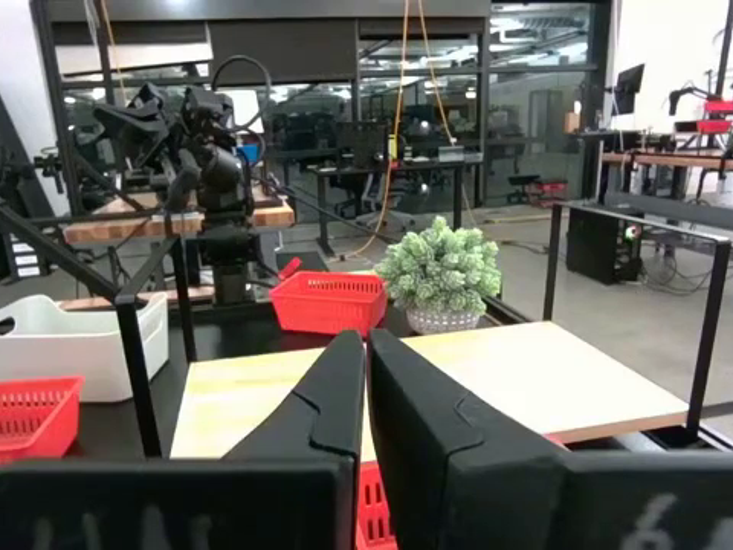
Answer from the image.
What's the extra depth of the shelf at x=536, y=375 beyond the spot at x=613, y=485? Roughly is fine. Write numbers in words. Forty-three centimetres.
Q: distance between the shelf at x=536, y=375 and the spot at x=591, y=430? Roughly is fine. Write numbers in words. Nine centimetres.
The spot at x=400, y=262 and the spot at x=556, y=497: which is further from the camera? The spot at x=400, y=262.
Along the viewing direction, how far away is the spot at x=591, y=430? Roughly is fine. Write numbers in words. Thirty-nine centimetres.
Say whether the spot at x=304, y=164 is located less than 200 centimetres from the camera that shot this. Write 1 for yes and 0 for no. 0
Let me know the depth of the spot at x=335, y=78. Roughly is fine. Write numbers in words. Four hundred fifty-nine centimetres.
